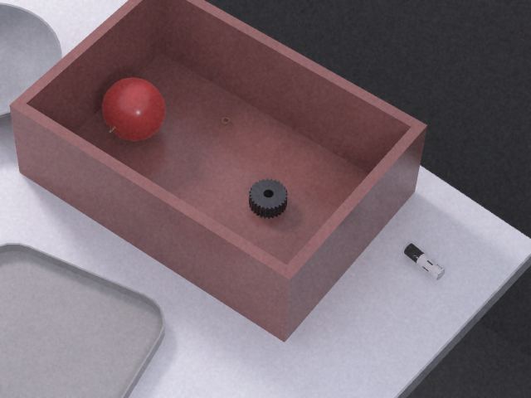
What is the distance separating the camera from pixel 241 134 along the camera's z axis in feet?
5.92

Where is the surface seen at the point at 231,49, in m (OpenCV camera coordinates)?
(-0.040, -0.176, 1.784)

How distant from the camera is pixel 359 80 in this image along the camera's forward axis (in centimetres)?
234.6

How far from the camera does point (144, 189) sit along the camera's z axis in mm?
1603

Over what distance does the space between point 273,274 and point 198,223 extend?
3.81 inches

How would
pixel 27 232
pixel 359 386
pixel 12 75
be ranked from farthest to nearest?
pixel 12 75 → pixel 27 232 → pixel 359 386

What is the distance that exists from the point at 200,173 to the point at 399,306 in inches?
11.23

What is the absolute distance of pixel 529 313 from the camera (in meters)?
2.42

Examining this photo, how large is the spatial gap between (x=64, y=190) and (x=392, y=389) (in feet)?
1.43

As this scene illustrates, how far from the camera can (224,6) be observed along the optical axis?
2.48 m

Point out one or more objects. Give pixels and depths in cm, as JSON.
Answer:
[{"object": "battery", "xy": [424, 261], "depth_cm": 169.0}]

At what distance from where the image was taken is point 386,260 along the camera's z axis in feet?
5.59

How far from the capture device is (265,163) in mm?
1780

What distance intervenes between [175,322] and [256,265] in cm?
13.8

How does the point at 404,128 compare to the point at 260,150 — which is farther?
the point at 260,150

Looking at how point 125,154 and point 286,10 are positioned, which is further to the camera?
point 286,10

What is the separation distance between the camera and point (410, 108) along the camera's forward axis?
2.30 m

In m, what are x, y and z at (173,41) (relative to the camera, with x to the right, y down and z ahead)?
(-0.112, -0.192, 1.847)
